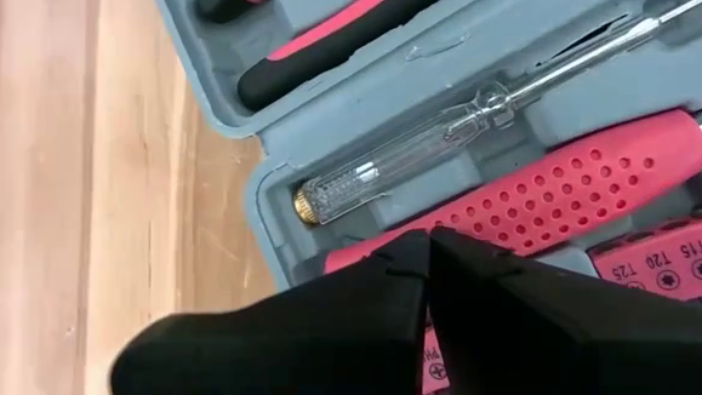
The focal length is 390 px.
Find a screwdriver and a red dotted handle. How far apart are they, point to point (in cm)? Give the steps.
Screwdriver: pixel (346, 188), depth ≈ 9.9 cm
Red dotted handle: pixel (586, 194), depth ≈ 8.4 cm
Difference across the image ≈ 5.3 cm
Depth difference = 9.9 − 8.4 = 1.5 cm
Distance = √(difference across the image² + depth difference²) = √(5.3² + 1.5²) = 5.5 cm
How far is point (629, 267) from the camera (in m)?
0.085
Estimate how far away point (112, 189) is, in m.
0.124
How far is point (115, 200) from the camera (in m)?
0.124
